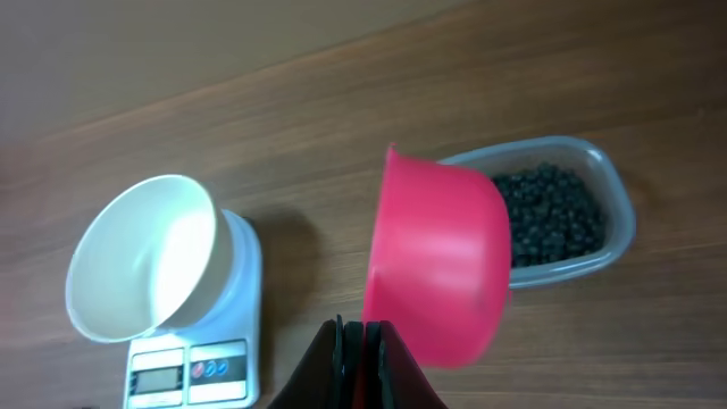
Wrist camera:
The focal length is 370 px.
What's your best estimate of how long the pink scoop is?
6.8 cm
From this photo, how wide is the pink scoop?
4.3 cm
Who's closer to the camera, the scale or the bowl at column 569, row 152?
The bowl
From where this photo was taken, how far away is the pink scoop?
11.0 cm
